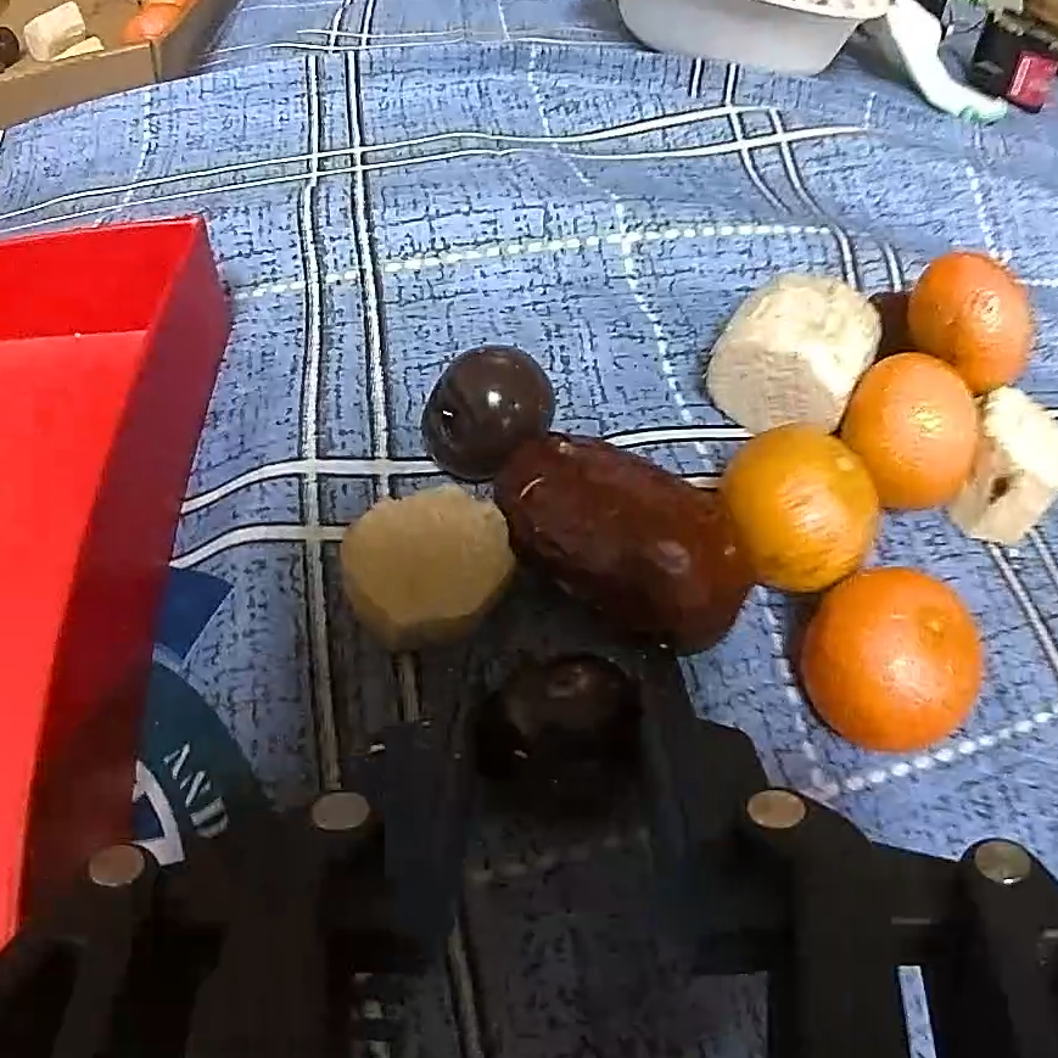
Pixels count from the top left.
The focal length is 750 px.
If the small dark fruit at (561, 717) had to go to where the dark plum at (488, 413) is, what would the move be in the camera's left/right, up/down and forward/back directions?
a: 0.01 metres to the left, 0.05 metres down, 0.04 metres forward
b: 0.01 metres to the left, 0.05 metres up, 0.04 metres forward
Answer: b
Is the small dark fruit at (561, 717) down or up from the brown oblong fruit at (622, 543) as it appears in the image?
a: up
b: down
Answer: b
